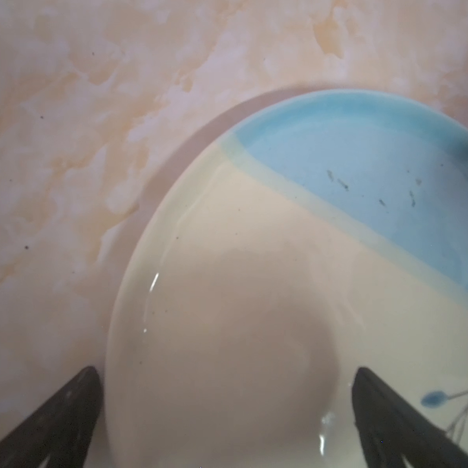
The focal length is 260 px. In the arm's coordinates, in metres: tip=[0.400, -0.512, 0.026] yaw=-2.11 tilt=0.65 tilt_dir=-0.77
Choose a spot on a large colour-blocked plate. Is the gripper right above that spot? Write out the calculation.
Large colour-blocked plate: at (347, 239)
Going straight down, the gripper lands at: (216, 375)
Offset right in the picture ≈ 0.058 m
Offset up in the picture ≈ 0.051 m
Picture right, in the arm's axes = (cos(yaw), sin(yaw)) = (cos(-2.11), sin(-2.11)) = (-0.513, -0.858)
Picture up, in the arm's axes = (-sin(yaw), cos(yaw)) = (0.858, -0.513)
Move = offset right × picture right + offset up × picture up = 0.058 × (-0.513, -0.858) + 0.051 × (0.858, -0.513) = (0.014, -0.076) m
Goal = tip + move = (0.400, -0.512) + (0.014, -0.076) = (0.414, -0.588) m
Length of the move = √(0.014² + (-0.076)²) = 0.077 m
Lined up (within 0.02 m)? 0.077 ≥ 0.02, so no
